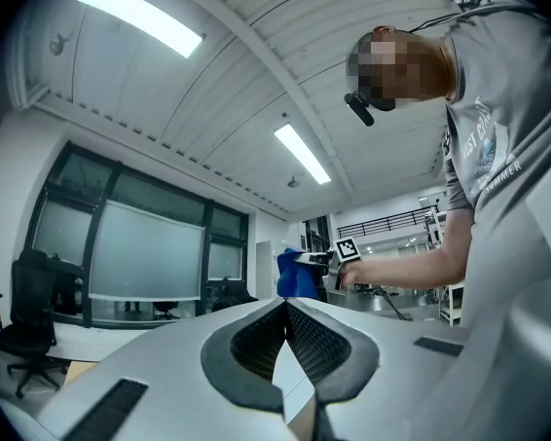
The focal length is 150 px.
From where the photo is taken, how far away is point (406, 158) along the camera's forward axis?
194.6 centimetres

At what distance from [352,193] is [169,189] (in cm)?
355.9

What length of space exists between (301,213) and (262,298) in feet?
8.065

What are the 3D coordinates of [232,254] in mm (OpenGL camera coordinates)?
(-901, -701, -2951)

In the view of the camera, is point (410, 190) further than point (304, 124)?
Yes

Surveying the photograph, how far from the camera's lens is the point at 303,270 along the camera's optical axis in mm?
411

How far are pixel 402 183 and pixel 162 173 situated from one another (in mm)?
4546

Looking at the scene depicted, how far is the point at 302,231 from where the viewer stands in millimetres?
4952

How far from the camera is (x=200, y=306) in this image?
2124 mm

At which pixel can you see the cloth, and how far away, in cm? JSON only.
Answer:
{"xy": [298, 275], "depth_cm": 40.7}

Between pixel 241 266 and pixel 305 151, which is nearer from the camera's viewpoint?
pixel 305 151

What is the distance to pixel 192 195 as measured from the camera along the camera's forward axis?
2577mm

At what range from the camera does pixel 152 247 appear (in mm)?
1849

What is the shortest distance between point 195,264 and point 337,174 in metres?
3.043

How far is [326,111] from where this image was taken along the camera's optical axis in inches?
58.08

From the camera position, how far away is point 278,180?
2841 millimetres

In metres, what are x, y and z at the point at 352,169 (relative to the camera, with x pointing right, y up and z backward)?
(1.407, 0.946, -2.435)

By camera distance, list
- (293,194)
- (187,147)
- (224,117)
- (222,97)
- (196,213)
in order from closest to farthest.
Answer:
(222,97) → (224,117) → (187,147) → (196,213) → (293,194)
